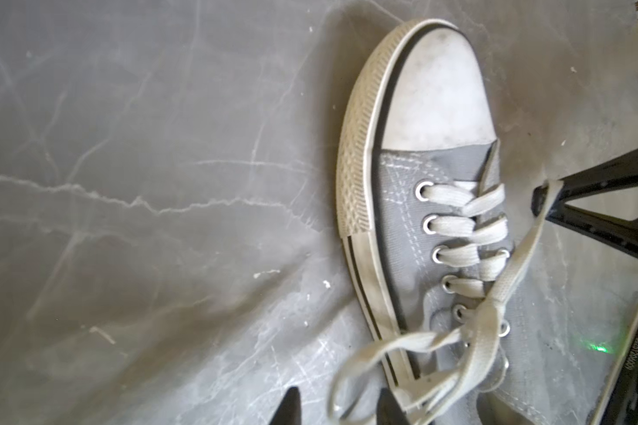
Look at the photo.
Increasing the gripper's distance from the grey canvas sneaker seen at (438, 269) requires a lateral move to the left.
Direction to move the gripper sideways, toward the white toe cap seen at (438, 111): right.
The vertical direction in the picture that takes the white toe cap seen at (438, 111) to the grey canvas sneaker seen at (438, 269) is down.
